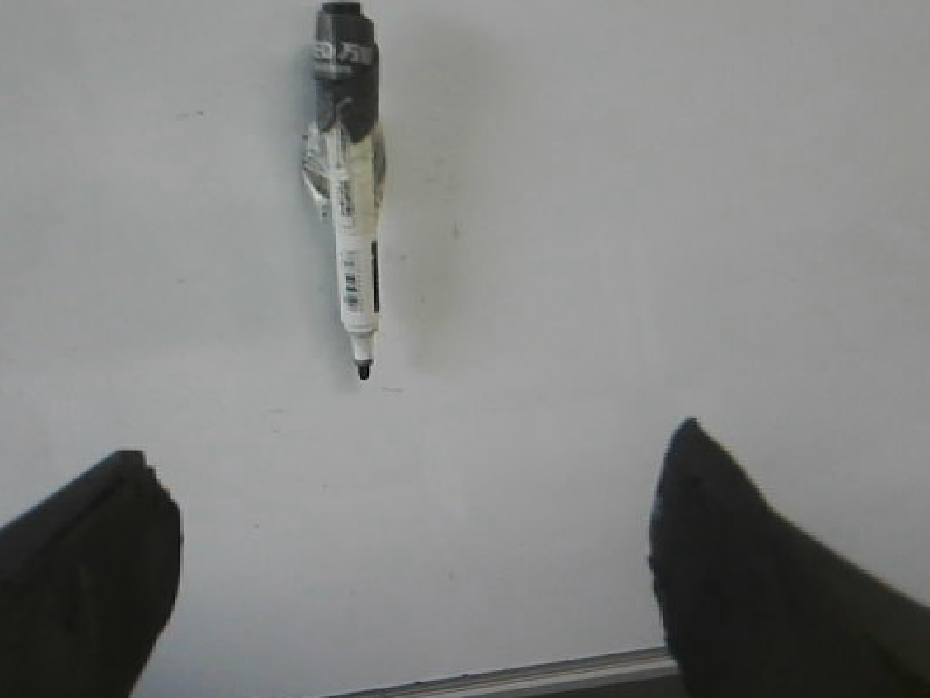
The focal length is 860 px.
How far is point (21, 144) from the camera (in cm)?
28.9
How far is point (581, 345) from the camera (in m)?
0.35
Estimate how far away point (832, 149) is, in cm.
32.5
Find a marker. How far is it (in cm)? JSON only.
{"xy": [347, 182], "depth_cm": 28.1}
